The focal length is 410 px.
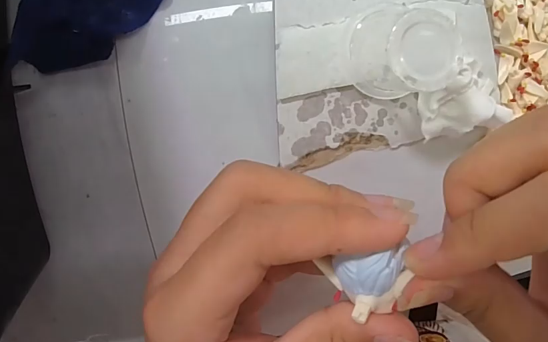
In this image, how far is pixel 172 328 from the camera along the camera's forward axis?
10.6 centimetres

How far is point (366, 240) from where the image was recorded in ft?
0.346

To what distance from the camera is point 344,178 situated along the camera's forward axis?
0.551 ft

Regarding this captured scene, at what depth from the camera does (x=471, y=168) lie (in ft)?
0.322

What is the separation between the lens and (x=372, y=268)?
0.111m

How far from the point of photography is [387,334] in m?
0.113

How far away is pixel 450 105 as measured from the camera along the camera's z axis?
15.5 cm

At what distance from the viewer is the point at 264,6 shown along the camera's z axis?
0.147m

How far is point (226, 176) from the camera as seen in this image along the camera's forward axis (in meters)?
0.122

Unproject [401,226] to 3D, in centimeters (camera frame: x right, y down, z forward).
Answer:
(3.5, 1.5, 10.8)
